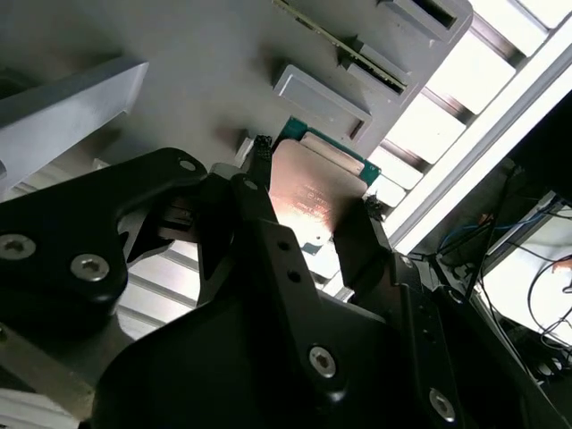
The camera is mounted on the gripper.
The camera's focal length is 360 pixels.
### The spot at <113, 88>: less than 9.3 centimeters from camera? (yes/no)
No

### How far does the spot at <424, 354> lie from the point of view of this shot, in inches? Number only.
3.0

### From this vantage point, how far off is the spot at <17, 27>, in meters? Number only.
0.190

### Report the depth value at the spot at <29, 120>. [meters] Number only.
0.112

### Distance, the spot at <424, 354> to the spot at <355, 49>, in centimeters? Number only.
16.0

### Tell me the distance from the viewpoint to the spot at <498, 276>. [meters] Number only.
1.231

